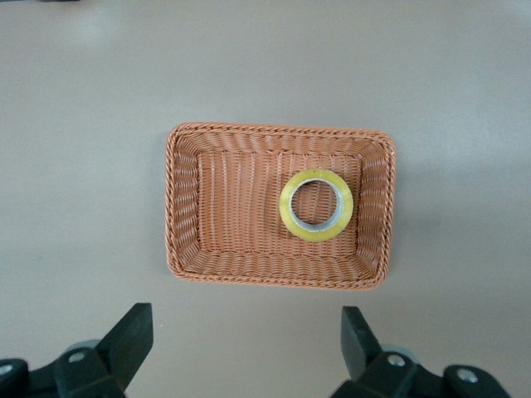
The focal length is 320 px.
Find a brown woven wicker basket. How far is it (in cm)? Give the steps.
Position in the image: (187, 207)
Edge pixels: (165, 200), (392, 211)
Span in the image = sqrt((392 - 165)^2 + (211 - 200)^2) = 227 px
Real span ≈ 34.3 cm
Distance from the camera = focal length * real span / span in the image = 320 * 34.3 / 227 = 48.4 cm
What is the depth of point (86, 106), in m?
0.54
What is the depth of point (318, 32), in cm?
51.7
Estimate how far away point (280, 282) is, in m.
0.50
